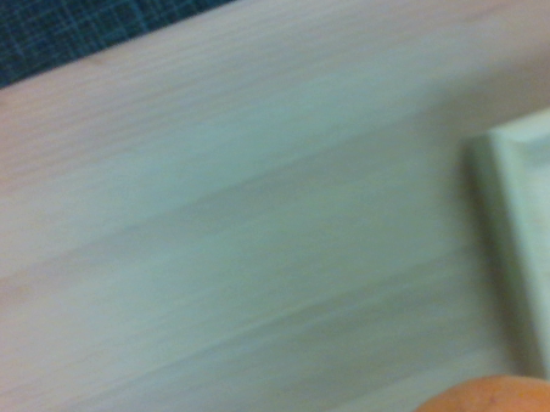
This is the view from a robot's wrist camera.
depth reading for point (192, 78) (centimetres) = 27.8
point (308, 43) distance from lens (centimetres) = 28.0
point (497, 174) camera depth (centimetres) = 28.1
